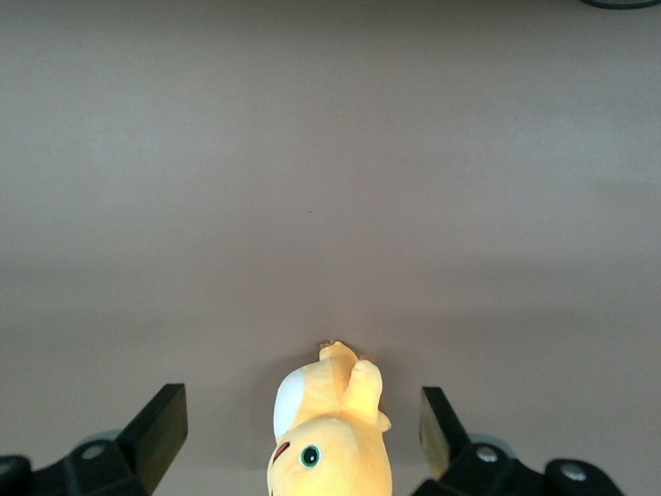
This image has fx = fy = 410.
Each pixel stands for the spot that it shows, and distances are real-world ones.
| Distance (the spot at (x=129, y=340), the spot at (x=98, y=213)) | 17.8 cm |
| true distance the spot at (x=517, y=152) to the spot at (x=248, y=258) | 38.1 cm |
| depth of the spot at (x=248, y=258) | 55.2 cm |
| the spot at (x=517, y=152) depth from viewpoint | 53.4 cm |
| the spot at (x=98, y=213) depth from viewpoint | 55.1 cm |
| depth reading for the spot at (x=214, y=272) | 55.5 cm |
